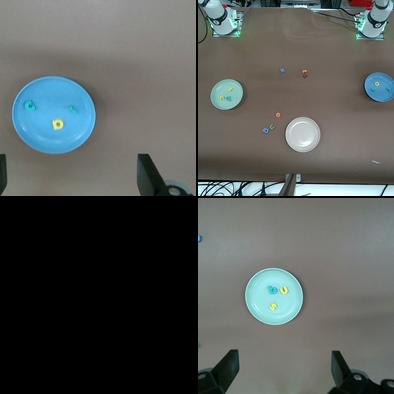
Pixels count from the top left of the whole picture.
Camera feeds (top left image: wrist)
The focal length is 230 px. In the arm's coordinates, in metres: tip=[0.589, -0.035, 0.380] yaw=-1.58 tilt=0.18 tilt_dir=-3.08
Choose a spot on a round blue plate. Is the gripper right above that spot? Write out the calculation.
Round blue plate: at (53, 114)
Where the gripper would land: (80, 55)
Error right in the image ≈ -0.069 m
Error up in the image ≈ -0.146 m
Image right, in the arm's axes = (cos(yaw), sin(yaw)) = (cos(-1.58), sin(-1.58)) = (-0.009, -1.000)
Image up, in the arm's axes = (-sin(yaw), cos(yaw)) = (1.000, -0.009)
Move = error right × image right + error up × image up = -0.069 × (-0.009, -1.000) + (-0.146) × (1.000, -0.009) = (-0.145, 0.070) m
Target = tip + move = (0.589, -0.035) + (-0.145, 0.070) = (0.444, 0.035) m
Length of the move = √((-0.145)² + 0.070²) = 0.161 m
Lined up (within 0.02 m)? 0.161 ≥ 0.02, so no
